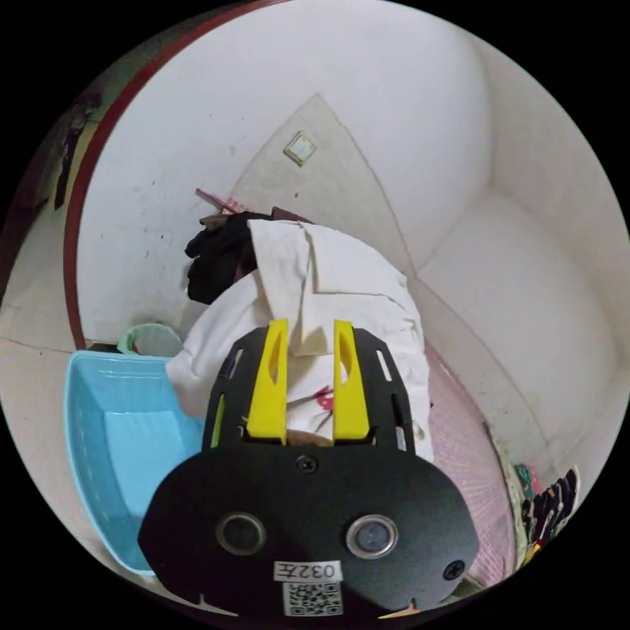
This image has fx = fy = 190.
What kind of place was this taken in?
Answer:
The corner of a room with plain, worn white walls.
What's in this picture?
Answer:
A fisheye view past a black gripper with yellow fingers shows a white garment, some dark clothing behind it and a light blue plastic tub to the left.
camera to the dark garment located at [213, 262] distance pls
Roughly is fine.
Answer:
26 cm
